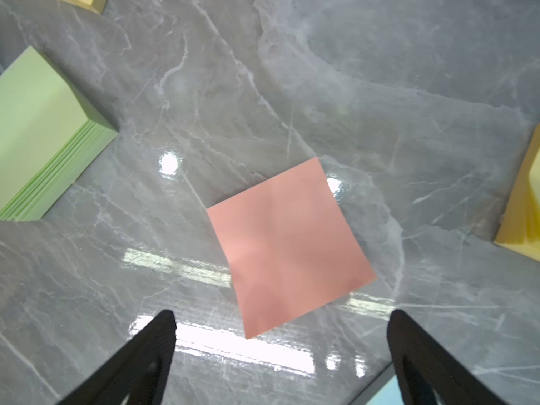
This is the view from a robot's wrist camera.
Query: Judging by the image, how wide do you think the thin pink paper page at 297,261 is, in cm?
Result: 7.9 cm
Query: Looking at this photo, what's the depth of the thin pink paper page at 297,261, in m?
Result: 0.152 m
